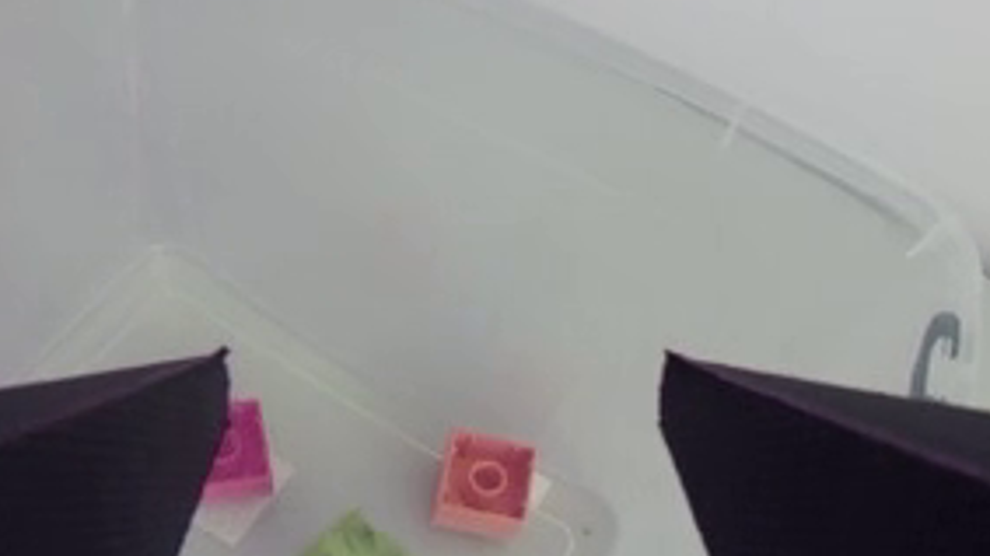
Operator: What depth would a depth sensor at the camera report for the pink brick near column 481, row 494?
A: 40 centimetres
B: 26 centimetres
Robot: B
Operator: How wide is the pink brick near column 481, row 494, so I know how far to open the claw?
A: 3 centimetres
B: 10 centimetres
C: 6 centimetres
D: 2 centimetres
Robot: A
